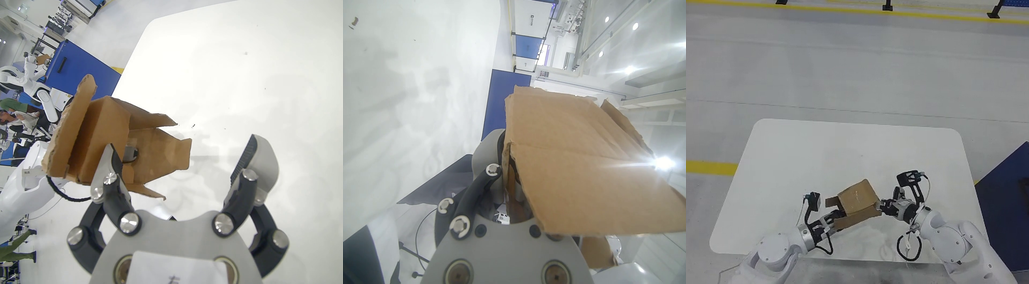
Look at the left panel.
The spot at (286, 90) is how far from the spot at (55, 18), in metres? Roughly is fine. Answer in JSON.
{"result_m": 6.86}
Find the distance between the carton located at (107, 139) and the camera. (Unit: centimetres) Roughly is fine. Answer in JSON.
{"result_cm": 12}
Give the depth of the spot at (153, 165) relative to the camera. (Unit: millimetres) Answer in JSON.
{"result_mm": 169}
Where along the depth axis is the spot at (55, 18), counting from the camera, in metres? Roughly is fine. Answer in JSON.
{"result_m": 3.84}
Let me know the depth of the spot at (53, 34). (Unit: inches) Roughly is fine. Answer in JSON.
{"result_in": 152}
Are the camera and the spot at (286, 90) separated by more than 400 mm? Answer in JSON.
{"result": false}
